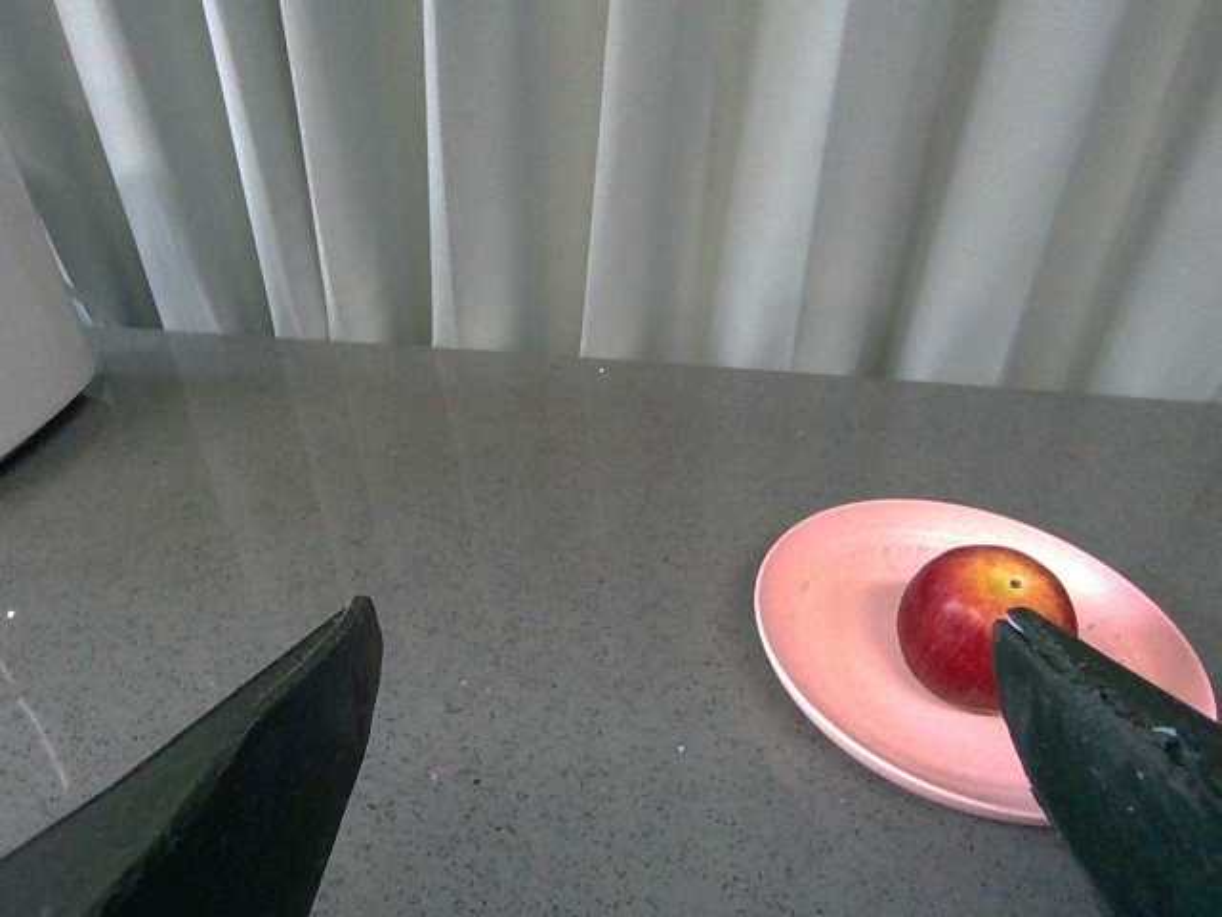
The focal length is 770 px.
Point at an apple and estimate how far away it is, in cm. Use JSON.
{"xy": [974, 616], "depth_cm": 35.6}
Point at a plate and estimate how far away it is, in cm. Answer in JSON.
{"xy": [841, 633], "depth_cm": 42.8}
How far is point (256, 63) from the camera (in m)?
0.63
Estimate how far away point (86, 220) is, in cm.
76.5
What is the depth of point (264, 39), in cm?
62.5
